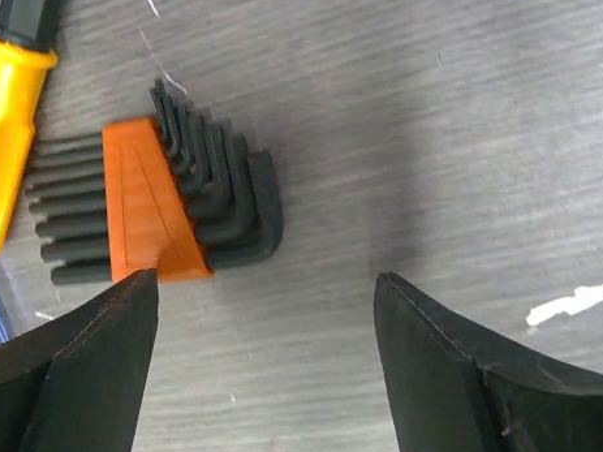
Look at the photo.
**Question:** So is the spot at pixel (257, 248) further from the camera than 300mm, would you say? Return a boolean.
**Answer:** false

**Question:** So is the spot at pixel (406, 196) further from the camera than 87mm, would you say? Return a boolean.
**Answer:** true

**Question:** So is the spot at pixel (555, 427) further from the camera than 70mm, would you say? Return a boolean.
**Answer:** false

**Question:** So is the spot at pixel (529, 181) further from the camera than 60mm, would you say? Return a boolean.
**Answer:** true

